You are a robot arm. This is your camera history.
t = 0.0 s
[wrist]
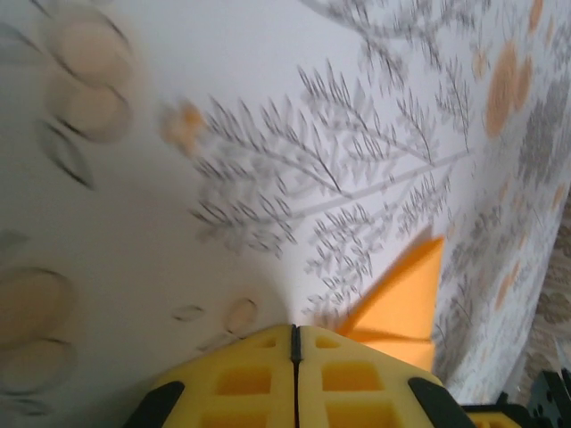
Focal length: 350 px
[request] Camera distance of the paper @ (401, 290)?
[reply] I'd estimate 14.1 cm.
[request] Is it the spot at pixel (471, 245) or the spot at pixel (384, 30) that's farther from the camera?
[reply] The spot at pixel (471, 245) is farther.
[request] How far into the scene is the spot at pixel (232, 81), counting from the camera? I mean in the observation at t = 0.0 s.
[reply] That's 6.4 cm.
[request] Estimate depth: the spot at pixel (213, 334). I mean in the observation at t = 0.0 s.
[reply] The depth is 7.5 cm.
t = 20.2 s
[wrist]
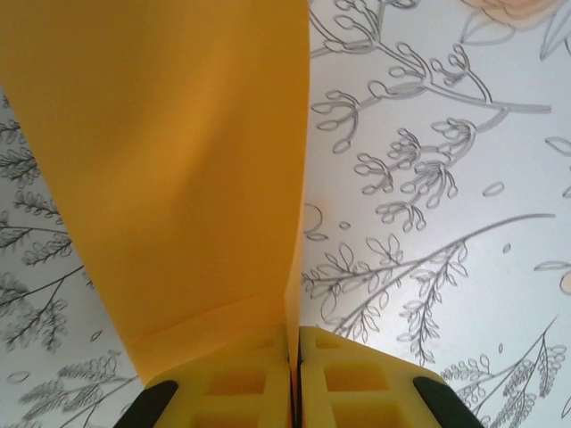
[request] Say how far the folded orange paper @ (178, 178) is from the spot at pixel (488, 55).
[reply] The distance is about 9.8 cm.
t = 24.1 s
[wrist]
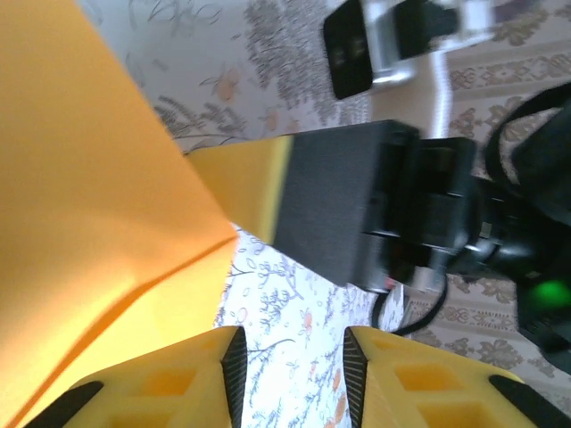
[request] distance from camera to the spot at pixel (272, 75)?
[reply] The spot at pixel (272, 75) sits about 22.8 cm away.
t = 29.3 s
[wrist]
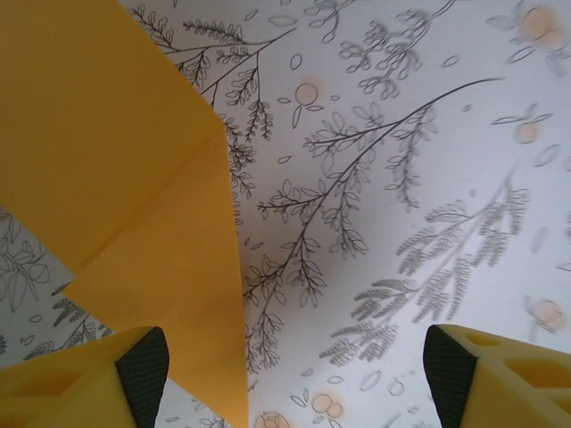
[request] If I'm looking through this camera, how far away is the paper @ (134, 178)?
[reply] The camera is 14.1 cm from the paper @ (134, 178).
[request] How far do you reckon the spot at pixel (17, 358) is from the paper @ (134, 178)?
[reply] Best guess: 9.9 cm.
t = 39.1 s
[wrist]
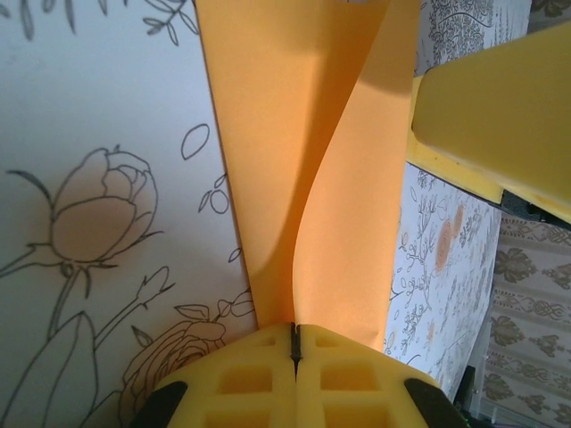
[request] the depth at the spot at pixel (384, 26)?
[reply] I'd say 9.4 cm.
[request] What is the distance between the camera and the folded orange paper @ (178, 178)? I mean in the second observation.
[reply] 10.1 cm.
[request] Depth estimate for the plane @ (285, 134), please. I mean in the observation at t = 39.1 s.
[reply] About 8.2 cm.
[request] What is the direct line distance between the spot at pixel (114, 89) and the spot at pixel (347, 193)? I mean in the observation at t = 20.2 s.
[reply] Estimated: 7.4 cm.
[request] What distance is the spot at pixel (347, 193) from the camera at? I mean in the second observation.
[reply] Looks like 10.7 cm.
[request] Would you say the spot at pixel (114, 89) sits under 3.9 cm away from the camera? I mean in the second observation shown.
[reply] No.
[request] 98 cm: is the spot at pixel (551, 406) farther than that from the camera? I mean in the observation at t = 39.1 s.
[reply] No.
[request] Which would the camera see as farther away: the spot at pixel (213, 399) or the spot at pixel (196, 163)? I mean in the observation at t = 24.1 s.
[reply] The spot at pixel (196, 163) is farther.
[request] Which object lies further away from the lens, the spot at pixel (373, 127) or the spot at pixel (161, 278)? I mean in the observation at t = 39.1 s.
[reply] The spot at pixel (373, 127), it's more distant.
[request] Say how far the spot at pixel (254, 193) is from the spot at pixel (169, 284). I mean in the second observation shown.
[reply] ~3.8 cm
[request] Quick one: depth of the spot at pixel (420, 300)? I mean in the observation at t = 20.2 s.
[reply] Roughly 11.2 cm from the viewpoint.
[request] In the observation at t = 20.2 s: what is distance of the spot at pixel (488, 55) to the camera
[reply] Maybe 10.2 cm.
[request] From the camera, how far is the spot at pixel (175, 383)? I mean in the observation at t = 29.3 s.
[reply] The depth is 15.2 cm.
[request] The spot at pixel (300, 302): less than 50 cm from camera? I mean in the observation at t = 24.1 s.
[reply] Yes.
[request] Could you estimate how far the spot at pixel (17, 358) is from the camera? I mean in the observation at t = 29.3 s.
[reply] The spot at pixel (17, 358) sits about 15.4 cm away.
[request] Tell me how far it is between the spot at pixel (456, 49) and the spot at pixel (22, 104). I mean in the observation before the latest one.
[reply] Somewhere around 17.5 cm.
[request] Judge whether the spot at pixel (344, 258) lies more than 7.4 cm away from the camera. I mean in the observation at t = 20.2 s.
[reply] Yes.
